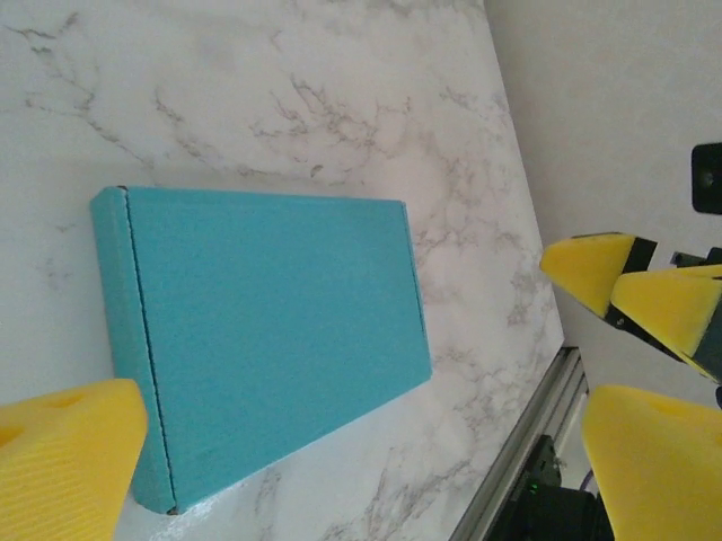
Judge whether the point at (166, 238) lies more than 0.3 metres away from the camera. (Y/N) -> N
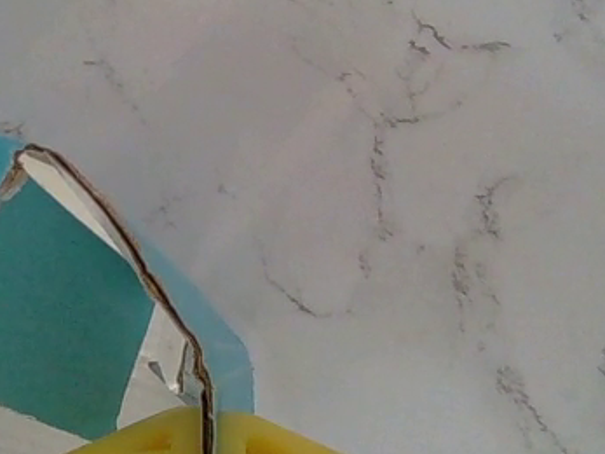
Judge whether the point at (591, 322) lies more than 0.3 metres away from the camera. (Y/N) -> N
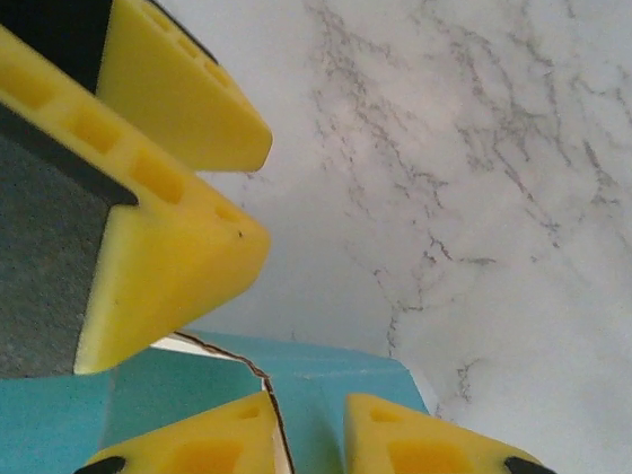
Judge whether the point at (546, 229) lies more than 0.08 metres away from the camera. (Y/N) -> Y
